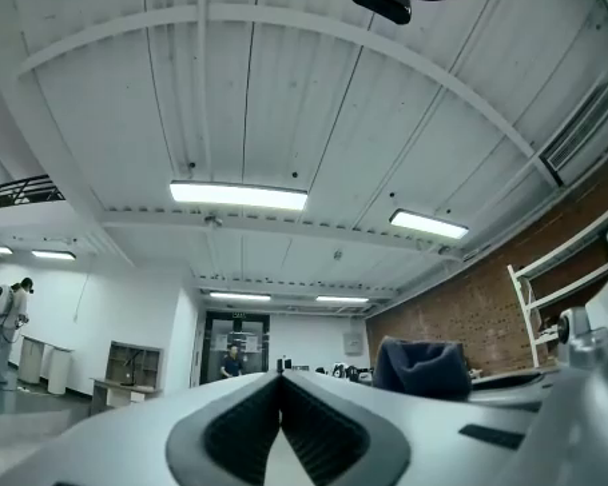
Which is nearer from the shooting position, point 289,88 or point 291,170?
point 289,88

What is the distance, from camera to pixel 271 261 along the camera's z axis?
346.4 centimetres

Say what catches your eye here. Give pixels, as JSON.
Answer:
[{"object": "cloth", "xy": [422, 370]}]

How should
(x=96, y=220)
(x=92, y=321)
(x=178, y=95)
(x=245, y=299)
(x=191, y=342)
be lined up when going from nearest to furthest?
(x=178, y=95) < (x=96, y=220) < (x=92, y=321) < (x=191, y=342) < (x=245, y=299)

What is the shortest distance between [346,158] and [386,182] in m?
0.583

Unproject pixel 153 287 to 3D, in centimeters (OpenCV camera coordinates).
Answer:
(-252.5, 69.9, 274.1)

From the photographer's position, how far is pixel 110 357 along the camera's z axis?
1843mm

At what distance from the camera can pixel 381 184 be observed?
7.261 ft

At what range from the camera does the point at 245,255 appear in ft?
10.636

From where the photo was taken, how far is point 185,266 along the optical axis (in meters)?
3.197

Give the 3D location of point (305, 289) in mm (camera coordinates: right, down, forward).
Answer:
(41, 1014, 4343)

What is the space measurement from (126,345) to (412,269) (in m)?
5.334

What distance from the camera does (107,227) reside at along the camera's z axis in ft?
6.634

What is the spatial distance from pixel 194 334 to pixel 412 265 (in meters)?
4.748

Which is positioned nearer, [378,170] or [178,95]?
[178,95]

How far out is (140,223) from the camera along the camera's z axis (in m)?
2.023

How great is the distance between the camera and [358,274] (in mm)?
4115

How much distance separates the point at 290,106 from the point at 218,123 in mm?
604
